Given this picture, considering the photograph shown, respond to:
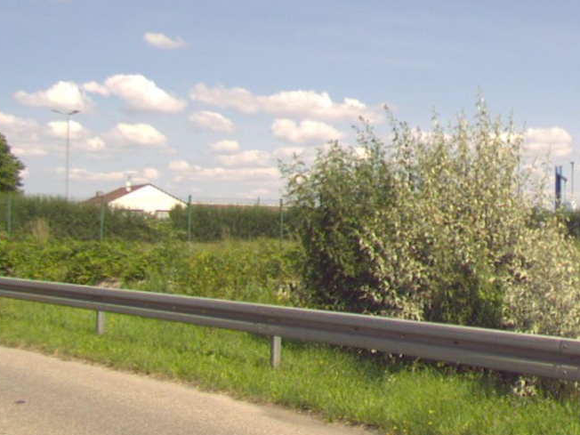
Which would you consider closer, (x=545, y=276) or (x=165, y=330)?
(x=545, y=276)

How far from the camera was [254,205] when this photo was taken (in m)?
46.5

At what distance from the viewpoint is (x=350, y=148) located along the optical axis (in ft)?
34.2

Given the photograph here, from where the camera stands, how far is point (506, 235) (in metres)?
8.49

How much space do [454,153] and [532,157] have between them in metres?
0.88

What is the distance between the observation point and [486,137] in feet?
30.2

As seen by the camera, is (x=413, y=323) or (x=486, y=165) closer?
(x=413, y=323)

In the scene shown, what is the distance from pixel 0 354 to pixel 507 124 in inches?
273

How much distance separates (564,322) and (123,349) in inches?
251

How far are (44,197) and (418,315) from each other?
3325 cm

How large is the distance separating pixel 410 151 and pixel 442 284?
1.87 m

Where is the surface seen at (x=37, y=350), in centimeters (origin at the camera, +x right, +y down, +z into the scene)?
(-306, 161, 1224)

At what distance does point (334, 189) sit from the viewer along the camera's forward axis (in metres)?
10.9

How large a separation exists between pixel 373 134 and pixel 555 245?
2485mm

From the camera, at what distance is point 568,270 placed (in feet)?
24.6

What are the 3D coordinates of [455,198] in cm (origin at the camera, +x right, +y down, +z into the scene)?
(177, -19, 931)

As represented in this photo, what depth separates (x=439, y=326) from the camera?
7.50 meters

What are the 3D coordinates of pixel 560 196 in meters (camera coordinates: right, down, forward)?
(2.79, -0.21, 8.85)

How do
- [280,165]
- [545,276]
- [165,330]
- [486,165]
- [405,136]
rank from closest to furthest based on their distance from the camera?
[545,276], [486,165], [405,136], [280,165], [165,330]

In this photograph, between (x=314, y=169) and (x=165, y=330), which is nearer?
(x=314, y=169)

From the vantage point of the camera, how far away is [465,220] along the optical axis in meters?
8.88

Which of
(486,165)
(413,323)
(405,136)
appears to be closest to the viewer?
(413,323)

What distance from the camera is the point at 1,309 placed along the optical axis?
15945 millimetres
